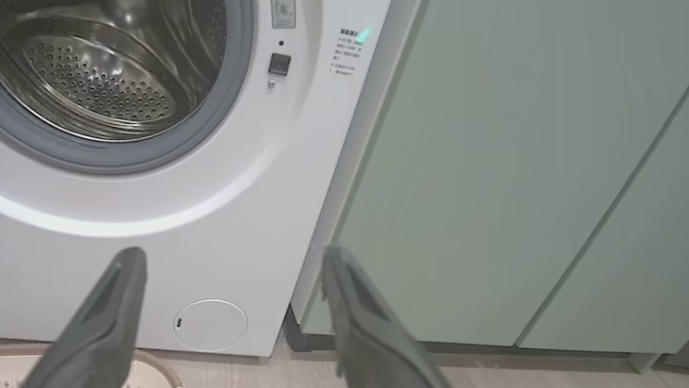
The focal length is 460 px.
> Estimate how far from the lens the surface at <181, 198> is.
55.4 cm
> Report the depth value at the surface at <631, 22>.
60.2 cm
> depth from camera for the surface at <524, 68>
58.8 cm
> Can you tell how far the surface at <426, 93> is from the camera?
56.5 cm
> Depth to the surface at <347, 63>, please.
50.9 cm
